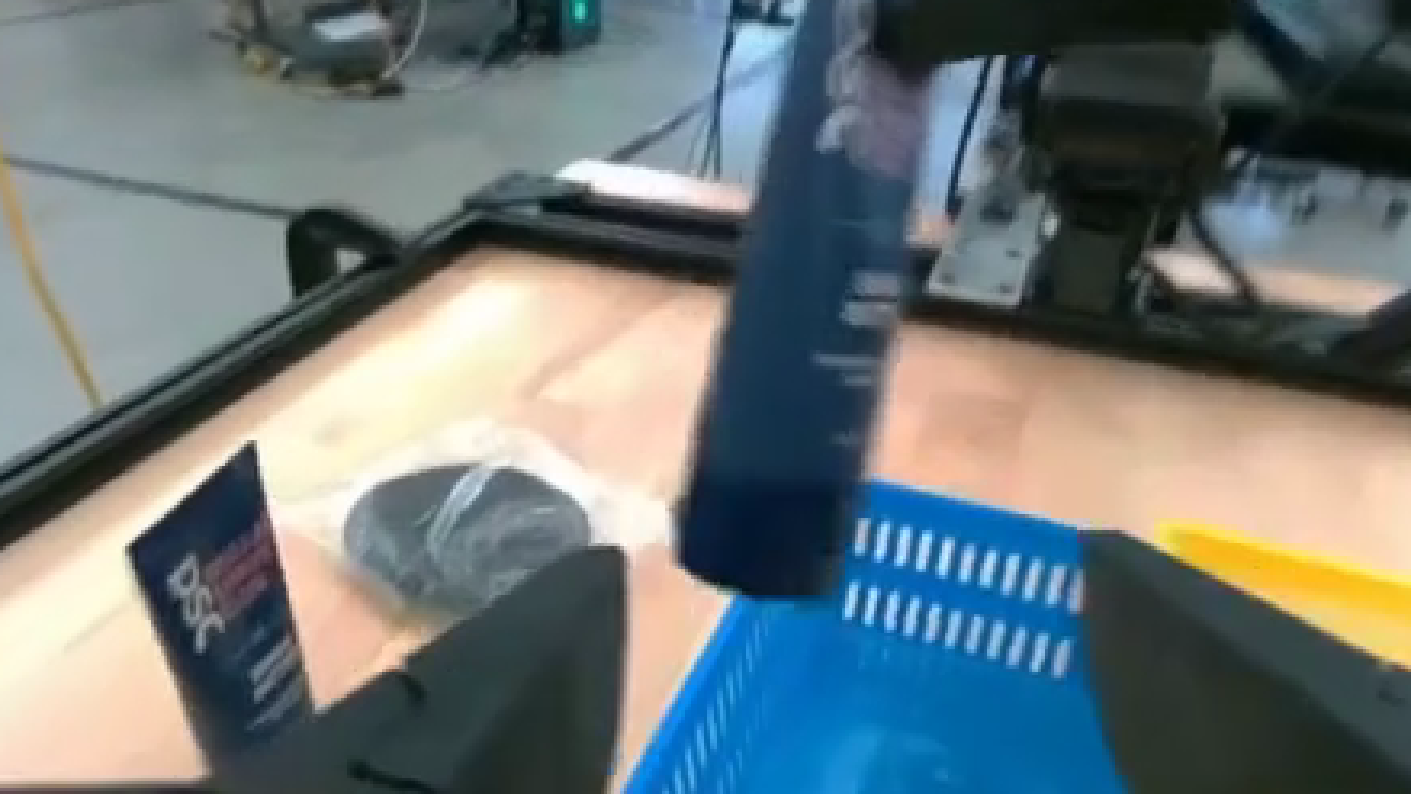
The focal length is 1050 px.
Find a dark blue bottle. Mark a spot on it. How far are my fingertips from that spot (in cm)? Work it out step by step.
Where the fingertips would meet: pixel (847, 568), depth ≈ 11.0 cm
Dark blue bottle: pixel (782, 445), depth ≈ 15.4 cm
Forward = object depth − fingertip depth = 15.4 − 11.0 = 4.4 cm
Right of the fingertips ≈ -0.5 cm
Down from the fingertips ≈ -1.0 cm
Distance = √(forward² + right² + down²) = √(4.4² + (-0.5)² + (-1.0)²) = 4.5 cm
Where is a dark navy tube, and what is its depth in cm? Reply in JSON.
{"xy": [210, 573], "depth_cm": 25.0}
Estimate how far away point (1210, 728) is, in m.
0.081
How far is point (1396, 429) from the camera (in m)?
0.500
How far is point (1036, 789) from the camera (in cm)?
30.5
